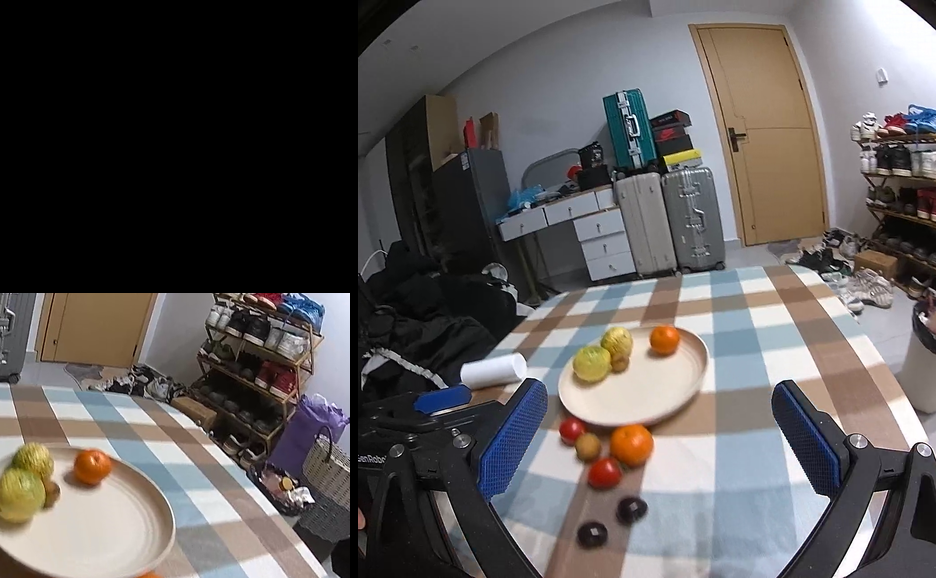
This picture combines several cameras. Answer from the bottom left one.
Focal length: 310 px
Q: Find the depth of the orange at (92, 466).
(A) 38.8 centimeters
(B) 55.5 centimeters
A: (A)
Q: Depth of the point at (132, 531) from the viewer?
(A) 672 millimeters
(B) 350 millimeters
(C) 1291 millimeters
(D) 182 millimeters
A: (B)
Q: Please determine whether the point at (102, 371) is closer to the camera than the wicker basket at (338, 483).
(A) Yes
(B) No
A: (B)
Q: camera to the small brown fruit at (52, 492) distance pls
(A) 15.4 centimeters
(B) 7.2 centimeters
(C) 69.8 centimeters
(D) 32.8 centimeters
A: (D)
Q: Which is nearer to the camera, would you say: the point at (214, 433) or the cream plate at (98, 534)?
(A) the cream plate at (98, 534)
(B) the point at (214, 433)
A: (A)
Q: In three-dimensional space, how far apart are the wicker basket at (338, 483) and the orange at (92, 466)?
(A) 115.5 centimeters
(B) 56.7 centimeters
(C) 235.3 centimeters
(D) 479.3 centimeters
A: (A)
